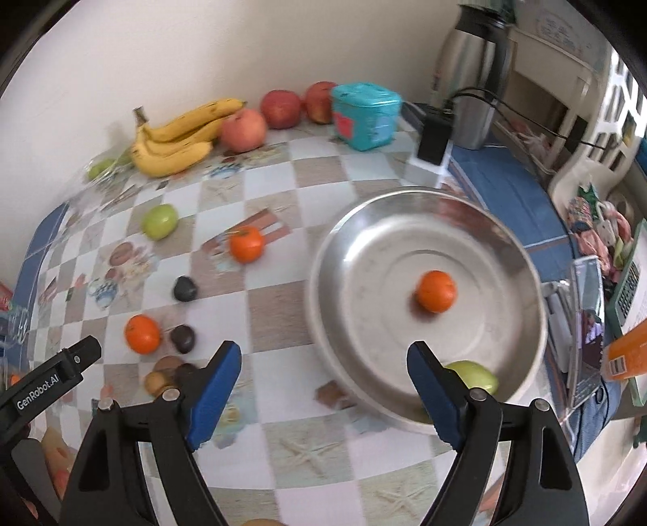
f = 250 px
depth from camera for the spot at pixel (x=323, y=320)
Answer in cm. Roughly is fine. 19 centimetres
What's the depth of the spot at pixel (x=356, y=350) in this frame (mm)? 197 millimetres
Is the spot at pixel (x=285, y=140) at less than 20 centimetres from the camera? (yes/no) no
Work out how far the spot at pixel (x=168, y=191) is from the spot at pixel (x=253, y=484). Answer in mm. 385 millimetres
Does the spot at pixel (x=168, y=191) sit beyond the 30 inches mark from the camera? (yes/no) no
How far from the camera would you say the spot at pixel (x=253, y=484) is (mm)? 147 millimetres
